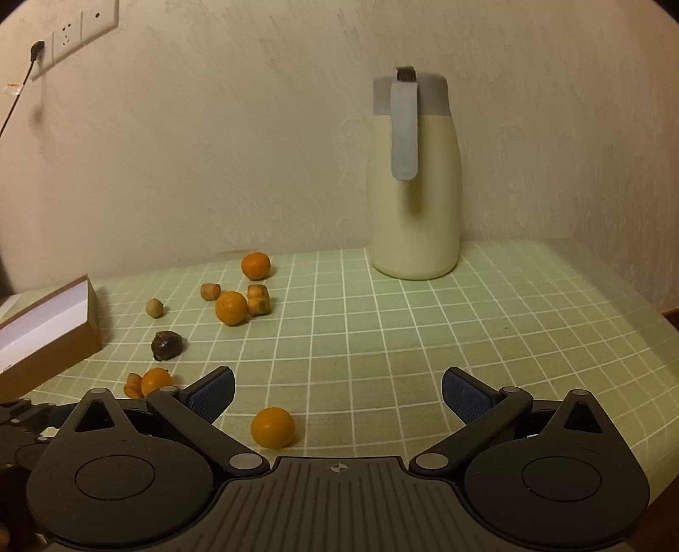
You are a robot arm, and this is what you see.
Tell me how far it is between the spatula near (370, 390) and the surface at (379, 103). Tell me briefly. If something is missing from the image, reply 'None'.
None
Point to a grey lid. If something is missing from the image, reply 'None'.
(433, 97)
